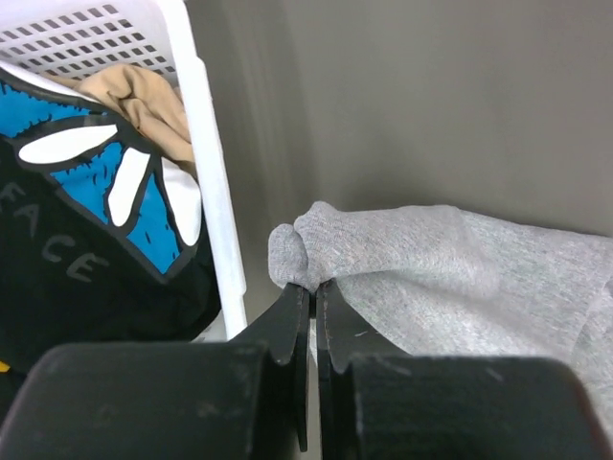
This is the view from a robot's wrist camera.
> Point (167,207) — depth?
28.0 cm
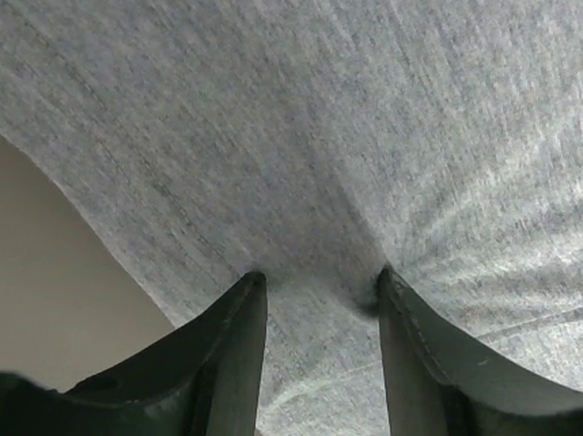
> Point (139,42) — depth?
11.1 cm
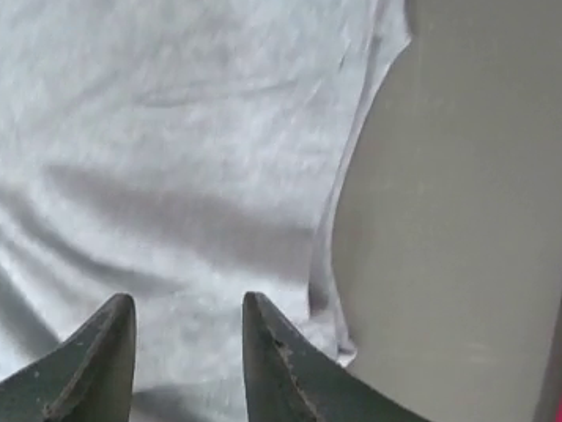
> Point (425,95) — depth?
26.7 cm
